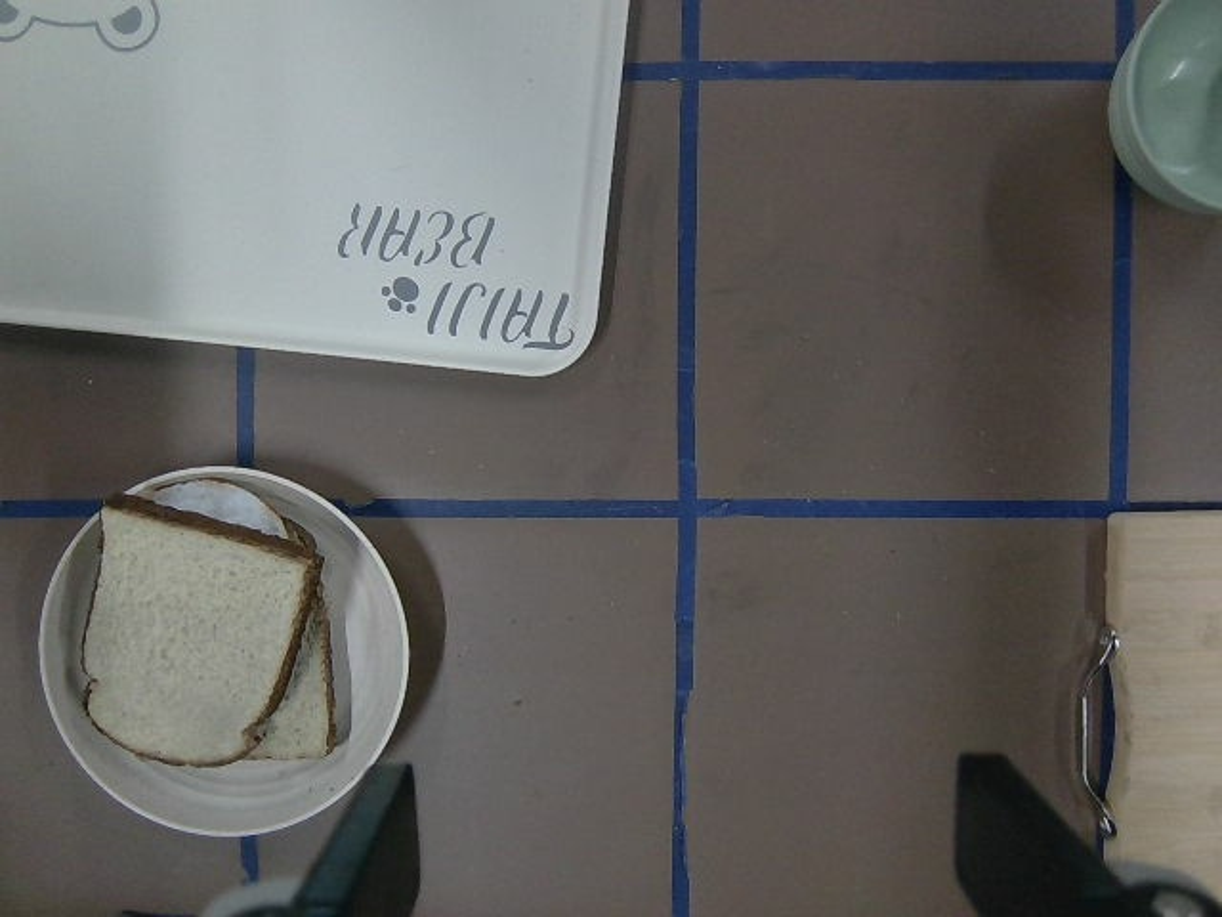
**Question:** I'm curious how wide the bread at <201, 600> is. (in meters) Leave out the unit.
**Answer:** 0.107

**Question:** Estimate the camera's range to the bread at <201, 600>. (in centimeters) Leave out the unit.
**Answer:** 45.3

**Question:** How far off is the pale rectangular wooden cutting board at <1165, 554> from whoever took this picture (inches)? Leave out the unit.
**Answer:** 18.6

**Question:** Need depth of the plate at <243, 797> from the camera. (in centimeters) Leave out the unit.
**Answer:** 49.0

